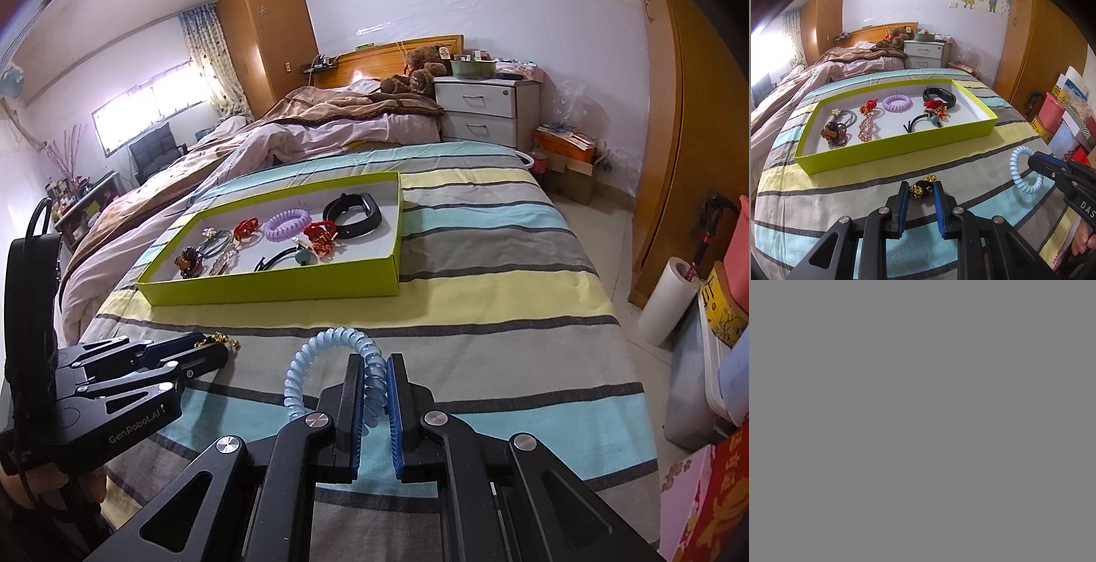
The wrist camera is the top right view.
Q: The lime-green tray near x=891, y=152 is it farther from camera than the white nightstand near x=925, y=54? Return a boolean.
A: False
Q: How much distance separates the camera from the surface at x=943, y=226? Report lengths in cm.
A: 7.0
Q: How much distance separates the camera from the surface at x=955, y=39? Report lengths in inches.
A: 43.6
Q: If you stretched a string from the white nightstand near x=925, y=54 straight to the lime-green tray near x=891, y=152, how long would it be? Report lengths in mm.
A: 1259
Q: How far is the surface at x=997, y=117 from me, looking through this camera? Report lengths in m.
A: 0.167
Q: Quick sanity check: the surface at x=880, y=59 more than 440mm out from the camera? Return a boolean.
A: True
